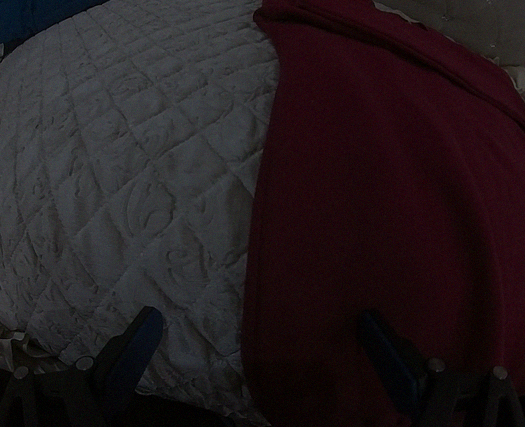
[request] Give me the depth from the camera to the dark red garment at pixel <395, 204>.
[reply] 112 mm
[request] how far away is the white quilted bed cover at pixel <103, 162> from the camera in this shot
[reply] 124 mm
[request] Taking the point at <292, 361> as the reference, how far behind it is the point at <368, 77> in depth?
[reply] 68 mm
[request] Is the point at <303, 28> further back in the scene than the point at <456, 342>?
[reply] yep
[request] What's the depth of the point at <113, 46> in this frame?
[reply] 190 mm
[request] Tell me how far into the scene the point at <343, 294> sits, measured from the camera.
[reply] 98 mm
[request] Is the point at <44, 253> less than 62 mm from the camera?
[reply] nope
